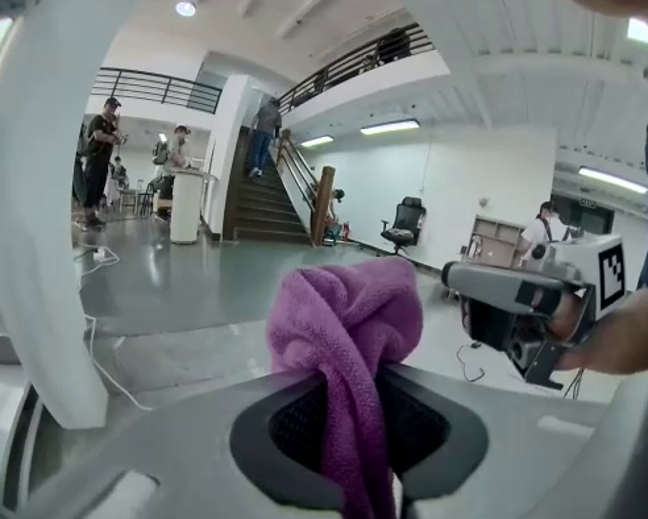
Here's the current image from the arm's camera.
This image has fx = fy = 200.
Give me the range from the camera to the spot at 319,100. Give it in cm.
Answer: roughly 316.3 cm
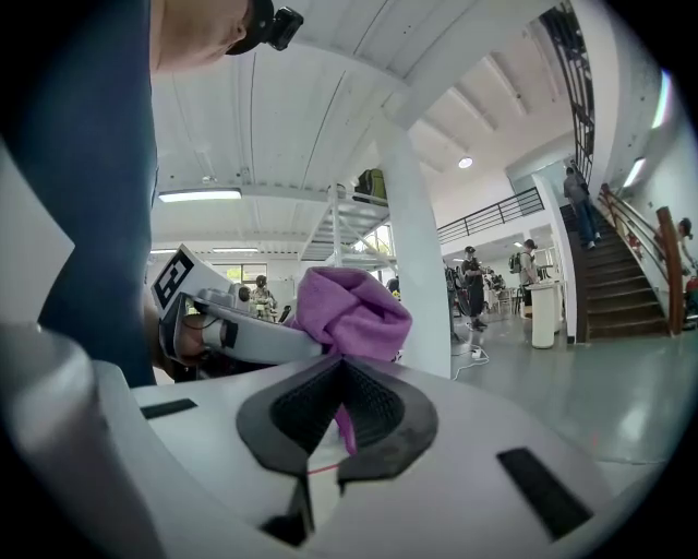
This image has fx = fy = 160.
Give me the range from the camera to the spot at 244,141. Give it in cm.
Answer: roughly 135.9 cm
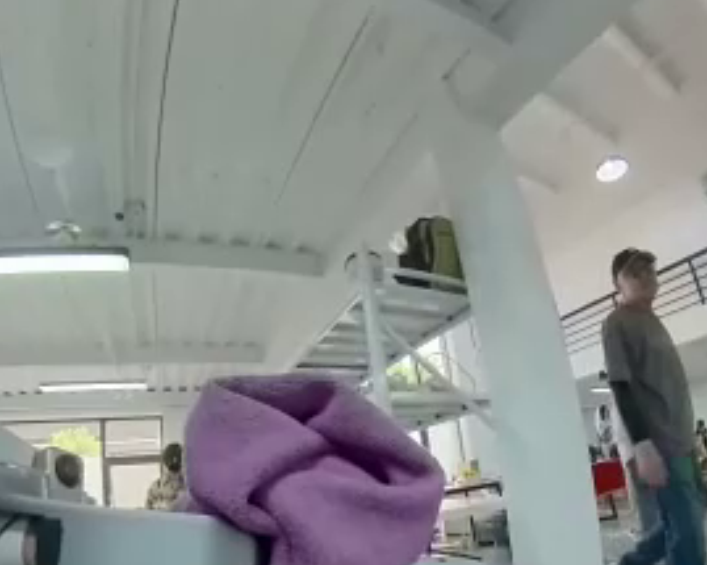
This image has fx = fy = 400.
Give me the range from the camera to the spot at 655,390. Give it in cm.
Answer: roughly 134.8 cm
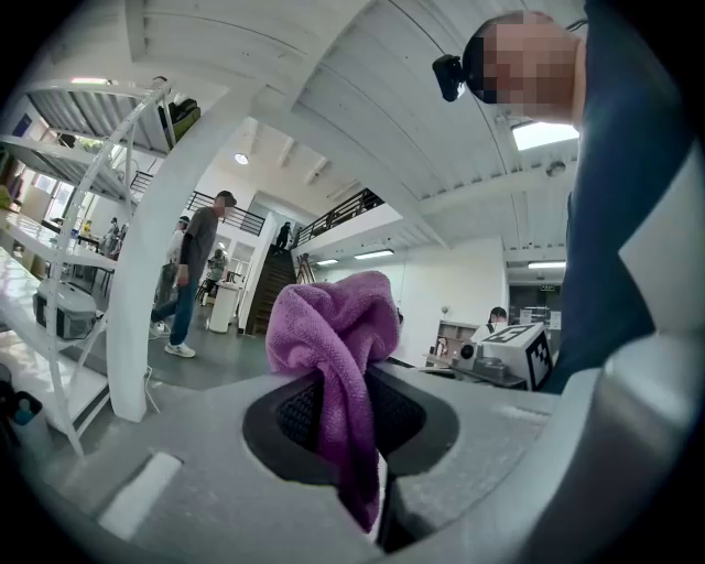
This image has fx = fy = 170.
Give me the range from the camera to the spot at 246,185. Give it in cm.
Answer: roughly 553.1 cm
